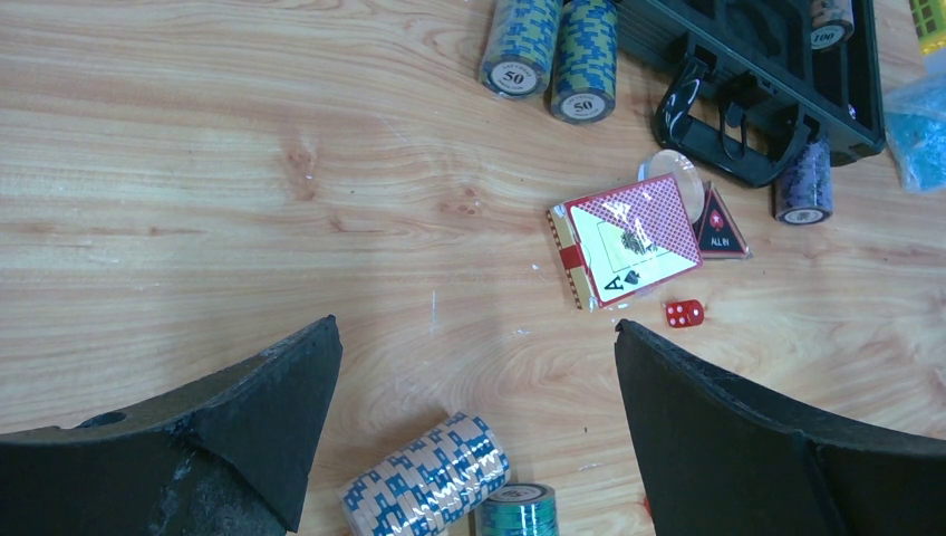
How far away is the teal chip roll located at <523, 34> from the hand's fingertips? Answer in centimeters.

19.3cm

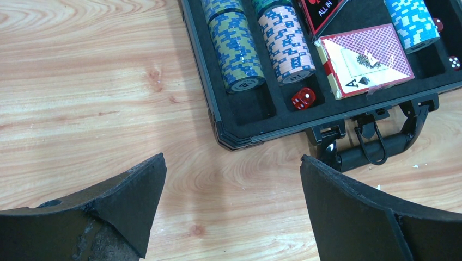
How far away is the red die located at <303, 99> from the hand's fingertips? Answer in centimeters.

12.0cm

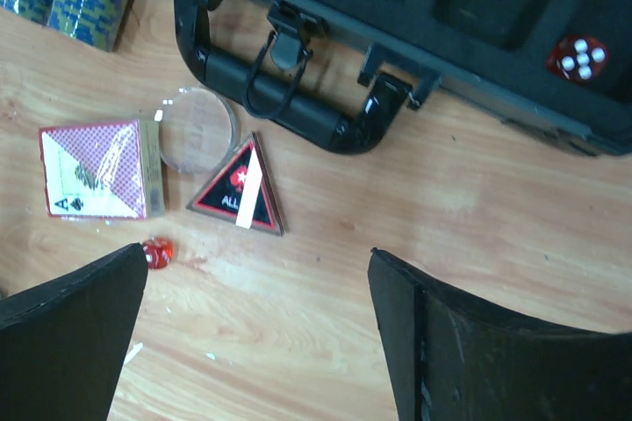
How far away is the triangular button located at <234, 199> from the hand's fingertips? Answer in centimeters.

10.3cm

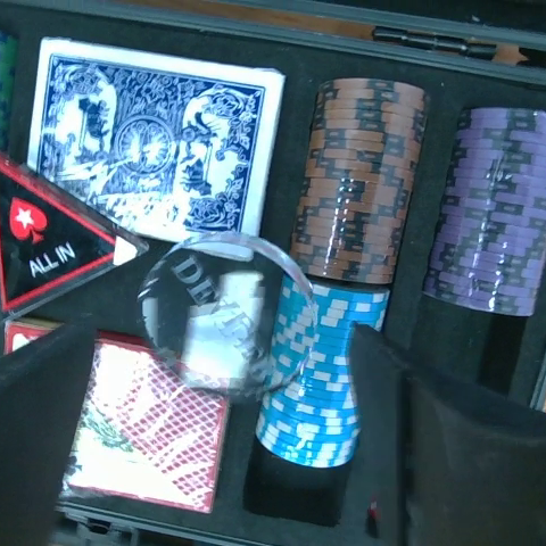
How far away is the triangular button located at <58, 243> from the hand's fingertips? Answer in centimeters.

7.3cm

